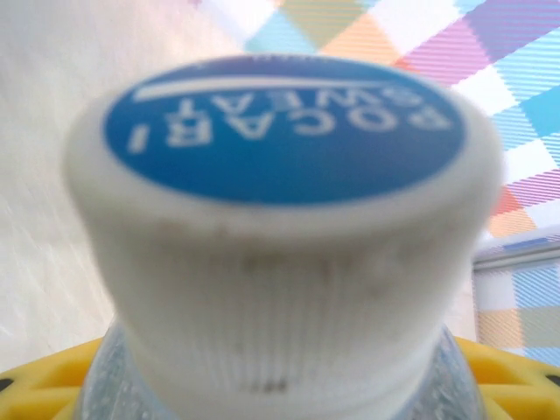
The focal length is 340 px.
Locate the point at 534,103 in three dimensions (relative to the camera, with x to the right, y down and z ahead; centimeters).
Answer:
(39.4, -16.3, 51.7)

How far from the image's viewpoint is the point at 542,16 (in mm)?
425

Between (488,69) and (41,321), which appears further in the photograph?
(488,69)

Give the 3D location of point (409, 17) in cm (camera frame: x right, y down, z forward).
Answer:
(18.2, -26.1, 45.9)

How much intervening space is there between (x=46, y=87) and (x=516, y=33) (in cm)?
55.9

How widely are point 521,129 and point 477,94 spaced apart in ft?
0.35

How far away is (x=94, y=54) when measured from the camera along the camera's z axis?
0.37 metres

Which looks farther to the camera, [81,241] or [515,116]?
[515,116]

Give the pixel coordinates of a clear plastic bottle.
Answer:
(289, 385)

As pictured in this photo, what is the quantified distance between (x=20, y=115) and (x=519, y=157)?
0.72 metres

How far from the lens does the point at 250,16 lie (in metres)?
0.50

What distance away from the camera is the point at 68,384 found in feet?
0.21

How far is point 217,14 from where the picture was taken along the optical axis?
508 millimetres

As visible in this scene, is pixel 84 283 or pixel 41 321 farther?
pixel 84 283

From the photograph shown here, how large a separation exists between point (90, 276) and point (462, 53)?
21.34 inches

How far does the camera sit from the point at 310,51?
1.729 feet

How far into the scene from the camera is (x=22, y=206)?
28.2cm

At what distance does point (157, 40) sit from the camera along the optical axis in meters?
0.43
